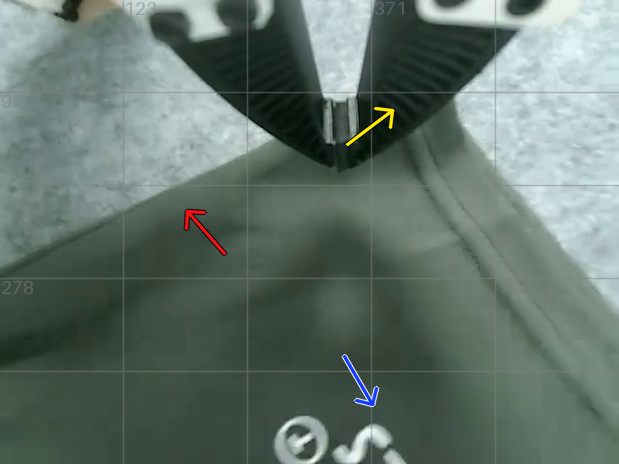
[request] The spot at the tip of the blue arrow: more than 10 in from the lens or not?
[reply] no
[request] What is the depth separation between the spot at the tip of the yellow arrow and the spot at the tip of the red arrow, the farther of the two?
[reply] 2 in
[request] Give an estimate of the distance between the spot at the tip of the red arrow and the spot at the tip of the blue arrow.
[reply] 4 in
